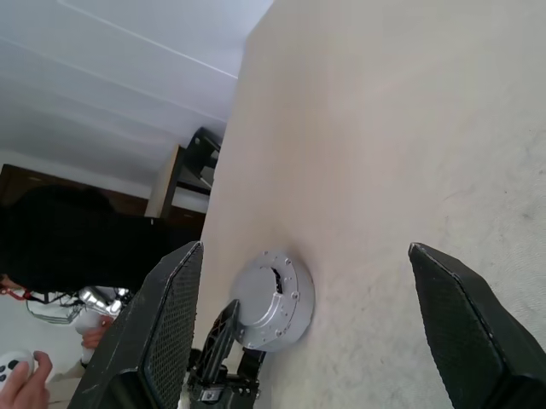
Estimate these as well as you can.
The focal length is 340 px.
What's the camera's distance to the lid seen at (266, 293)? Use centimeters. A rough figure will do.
around 30 cm
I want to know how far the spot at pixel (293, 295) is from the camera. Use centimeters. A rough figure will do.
around 29 cm
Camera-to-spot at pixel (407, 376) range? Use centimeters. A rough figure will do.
around 20 cm
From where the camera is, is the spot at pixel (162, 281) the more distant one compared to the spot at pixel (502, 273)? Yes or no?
no
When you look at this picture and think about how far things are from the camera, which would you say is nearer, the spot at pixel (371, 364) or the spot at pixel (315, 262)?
the spot at pixel (371, 364)
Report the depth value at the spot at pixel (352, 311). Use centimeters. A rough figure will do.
around 25 cm
